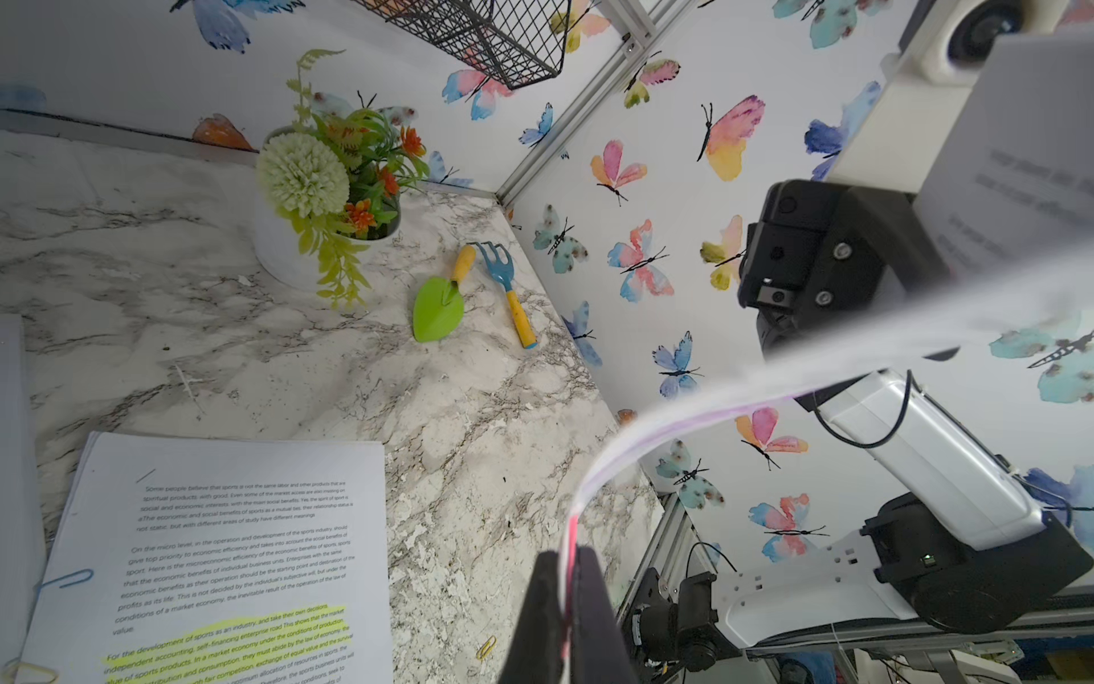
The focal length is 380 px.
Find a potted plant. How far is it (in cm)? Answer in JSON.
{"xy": [336, 165], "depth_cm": 32.0}
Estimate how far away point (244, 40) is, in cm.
38.7
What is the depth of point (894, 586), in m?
0.34
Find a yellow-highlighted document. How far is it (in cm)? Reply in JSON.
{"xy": [233, 552], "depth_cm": 30.0}
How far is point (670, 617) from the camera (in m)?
0.53
